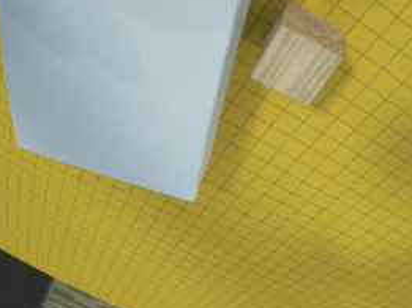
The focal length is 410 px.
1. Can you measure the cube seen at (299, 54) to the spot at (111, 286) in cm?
29.1 cm.
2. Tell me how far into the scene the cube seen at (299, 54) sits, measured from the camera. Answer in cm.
13.6 cm.
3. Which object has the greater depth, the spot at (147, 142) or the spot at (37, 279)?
The spot at (37, 279).
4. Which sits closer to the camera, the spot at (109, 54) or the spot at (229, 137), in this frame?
The spot at (109, 54).
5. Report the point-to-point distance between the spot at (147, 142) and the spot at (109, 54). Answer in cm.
4.1 cm.
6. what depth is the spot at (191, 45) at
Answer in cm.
13.1 cm.
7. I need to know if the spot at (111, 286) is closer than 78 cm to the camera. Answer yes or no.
Yes.
